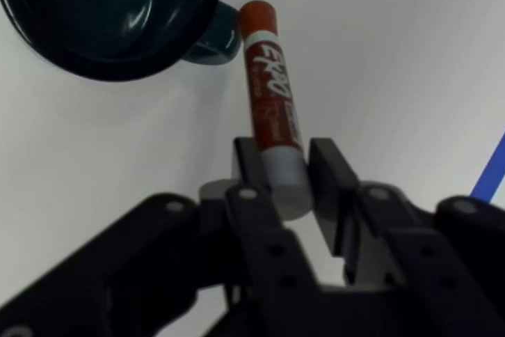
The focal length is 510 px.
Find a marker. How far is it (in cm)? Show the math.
Pixel: (273, 114)
Endpoints: (251, 114), (293, 106)
Size in the image = sqrt((293 - 251)**2 + (114 - 106)**2) = 43 px
Real size ~ 1.6 cm
Depth = focal length * real size / size in the image = 510 * 1.6 / 43 = 19.0 cm
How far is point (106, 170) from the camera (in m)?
0.329
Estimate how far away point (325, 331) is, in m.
0.075
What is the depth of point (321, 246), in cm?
39.1
